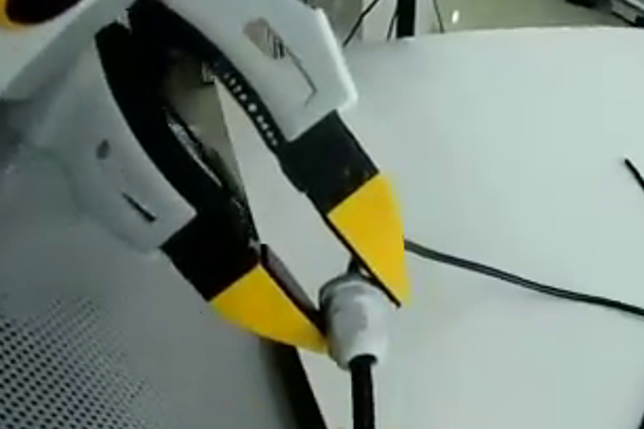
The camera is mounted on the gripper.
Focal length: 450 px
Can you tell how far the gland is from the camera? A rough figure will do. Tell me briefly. Maybe 5 in.
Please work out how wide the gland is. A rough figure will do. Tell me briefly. Probably around 1 in.
